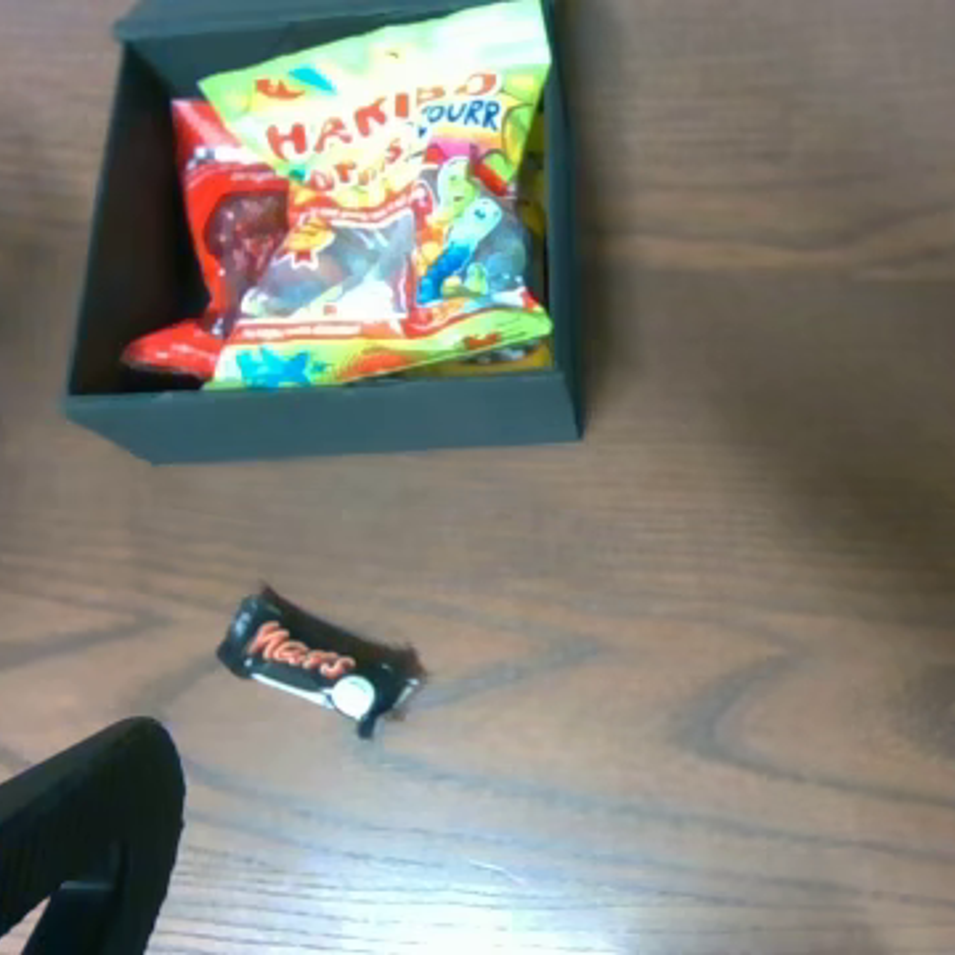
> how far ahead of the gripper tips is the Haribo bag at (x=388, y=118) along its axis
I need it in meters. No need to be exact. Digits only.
0.31
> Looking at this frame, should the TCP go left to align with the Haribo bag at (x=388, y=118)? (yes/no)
Yes.
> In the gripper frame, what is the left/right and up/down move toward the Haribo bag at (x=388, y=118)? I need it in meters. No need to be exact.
left: 0.08, up: 0.06
